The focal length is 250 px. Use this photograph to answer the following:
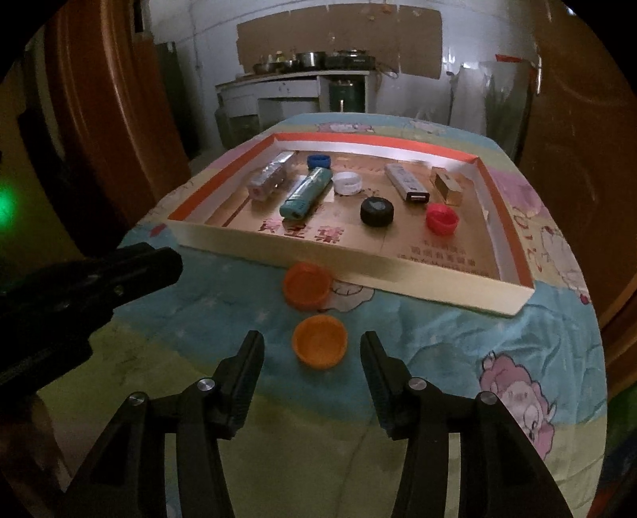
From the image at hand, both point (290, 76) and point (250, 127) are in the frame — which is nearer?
point (290, 76)

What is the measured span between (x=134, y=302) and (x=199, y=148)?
295.1 cm

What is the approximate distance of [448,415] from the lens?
0.200 ft

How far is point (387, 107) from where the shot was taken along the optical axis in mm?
1592

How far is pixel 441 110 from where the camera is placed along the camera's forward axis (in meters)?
1.443

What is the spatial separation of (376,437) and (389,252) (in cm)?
13.2

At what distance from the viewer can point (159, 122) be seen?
0.243m

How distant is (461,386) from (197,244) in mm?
228

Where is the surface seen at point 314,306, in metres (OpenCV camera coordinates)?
(0.000, 0.021, 0.153)

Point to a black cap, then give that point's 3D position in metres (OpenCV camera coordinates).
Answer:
(376, 212), at (0.052, -0.050, 0.197)

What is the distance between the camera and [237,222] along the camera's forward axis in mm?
228

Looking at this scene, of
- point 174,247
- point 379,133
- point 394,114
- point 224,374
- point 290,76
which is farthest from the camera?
point 394,114

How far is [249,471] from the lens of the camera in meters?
0.092

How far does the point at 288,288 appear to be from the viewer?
160 millimetres

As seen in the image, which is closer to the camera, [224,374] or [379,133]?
[224,374]

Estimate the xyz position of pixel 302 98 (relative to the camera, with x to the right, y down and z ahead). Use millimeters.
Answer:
(-93, -1376, 1585)

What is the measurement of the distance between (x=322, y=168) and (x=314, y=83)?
1545mm

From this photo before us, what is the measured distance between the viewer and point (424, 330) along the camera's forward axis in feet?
0.452
